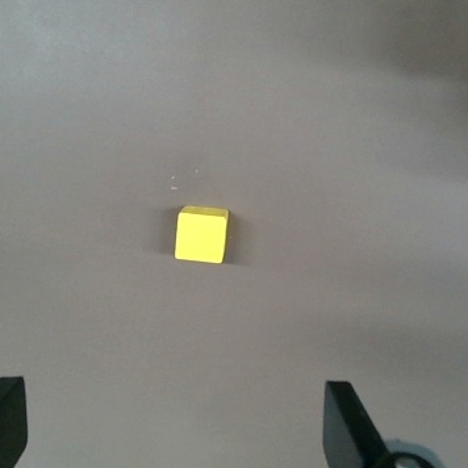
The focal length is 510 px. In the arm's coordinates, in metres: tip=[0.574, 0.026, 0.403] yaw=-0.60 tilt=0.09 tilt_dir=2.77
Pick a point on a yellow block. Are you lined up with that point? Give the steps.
Yellow block: at (203, 225)
Where the gripper would land: (232, 211)
Gap right in the picture ≈ -0.028 m
Gap up in the picture ≈ -0.006 m
Picture right, in the arm's axes = (cos(yaw), sin(yaw)) = (cos(-0.60), sin(-0.60)) = (0.825, -0.565)
Picture up, in the arm's axes = (-sin(yaw), cos(yaw)) = (0.565, 0.825)
Move = gap right × picture right + gap up × picture up = -0.028 × (0.825, -0.565) + (-0.006) × (0.565, 0.825) = (-0.026, 0.011) m
Target = tip + move = (0.574, 0.026) + (-0.026, 0.011) = (0.548, 0.037) m
Distance to move = √((-0.026)² + 0.011²) = 0.028 m
Lined up (within 0.02 m)? 0.028 ≥ 0.02, so no
